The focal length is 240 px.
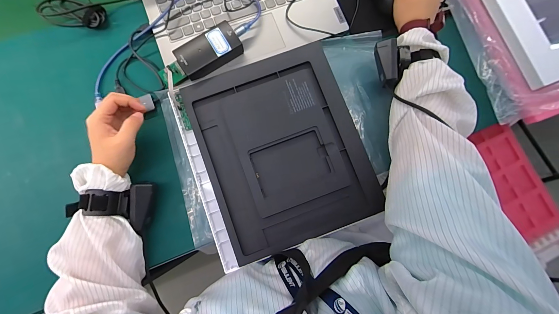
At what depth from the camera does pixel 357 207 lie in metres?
0.380

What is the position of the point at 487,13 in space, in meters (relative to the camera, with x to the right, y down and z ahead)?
(0.350, -0.241, 0.412)

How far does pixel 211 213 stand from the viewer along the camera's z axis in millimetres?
395

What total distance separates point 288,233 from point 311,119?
0.613 ft

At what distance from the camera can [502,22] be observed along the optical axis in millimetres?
397

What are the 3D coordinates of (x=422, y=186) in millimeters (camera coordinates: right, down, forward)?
(158, 32, 269)

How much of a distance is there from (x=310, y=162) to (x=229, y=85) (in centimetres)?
18.6

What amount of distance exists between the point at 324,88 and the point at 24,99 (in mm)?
504

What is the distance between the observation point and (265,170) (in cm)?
39.6

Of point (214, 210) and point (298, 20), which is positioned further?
point (298, 20)

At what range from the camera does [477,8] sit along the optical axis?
1.374 ft

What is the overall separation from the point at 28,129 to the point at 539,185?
1312mm

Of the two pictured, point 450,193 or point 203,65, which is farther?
point 203,65

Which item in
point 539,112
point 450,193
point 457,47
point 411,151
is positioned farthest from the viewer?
point 457,47

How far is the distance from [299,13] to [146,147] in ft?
1.174

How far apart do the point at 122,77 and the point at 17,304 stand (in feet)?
1.260

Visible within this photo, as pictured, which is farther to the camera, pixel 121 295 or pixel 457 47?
pixel 457 47

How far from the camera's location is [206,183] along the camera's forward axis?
40.3cm

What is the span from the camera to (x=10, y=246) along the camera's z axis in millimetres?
390

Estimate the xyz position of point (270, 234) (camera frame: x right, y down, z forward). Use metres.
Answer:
(-0.015, 0.121, 0.383)

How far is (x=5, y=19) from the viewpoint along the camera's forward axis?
437mm

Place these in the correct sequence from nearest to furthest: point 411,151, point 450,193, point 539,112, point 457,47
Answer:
point 450,193 < point 411,151 < point 539,112 < point 457,47

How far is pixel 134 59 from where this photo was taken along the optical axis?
0.425 meters
